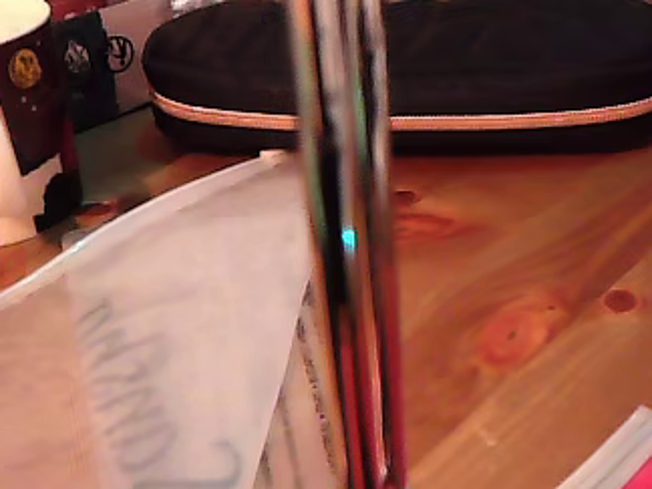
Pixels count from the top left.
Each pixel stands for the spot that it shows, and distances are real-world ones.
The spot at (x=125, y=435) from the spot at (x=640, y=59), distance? 25.3 cm.
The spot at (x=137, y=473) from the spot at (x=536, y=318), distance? 13.6 cm.
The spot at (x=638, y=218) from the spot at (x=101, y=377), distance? 20.5 cm.
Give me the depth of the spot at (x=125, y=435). 26.1 cm.
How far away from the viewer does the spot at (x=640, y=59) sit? 37.5 cm.
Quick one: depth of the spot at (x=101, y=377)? 28.6 cm.
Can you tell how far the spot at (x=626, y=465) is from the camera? 23.3 cm.
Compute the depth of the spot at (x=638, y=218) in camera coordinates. 34.5 cm.
